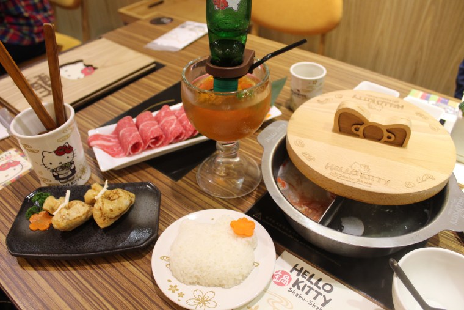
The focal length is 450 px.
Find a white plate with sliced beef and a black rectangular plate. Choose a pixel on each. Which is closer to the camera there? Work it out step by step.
White plate with sliced beef: pixel (143, 155), depth ≈ 67.0 cm
Black rectangular plate: pixel (89, 231), depth ≈ 56.2 cm
Depths: 56.2 < 67.0
Answer: black rectangular plate
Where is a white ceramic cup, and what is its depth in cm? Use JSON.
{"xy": [52, 148], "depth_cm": 58.7}
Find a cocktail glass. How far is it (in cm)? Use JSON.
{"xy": [226, 126], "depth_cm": 56.2}
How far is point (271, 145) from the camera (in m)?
0.59
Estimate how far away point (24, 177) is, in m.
0.66
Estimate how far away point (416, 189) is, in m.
0.50
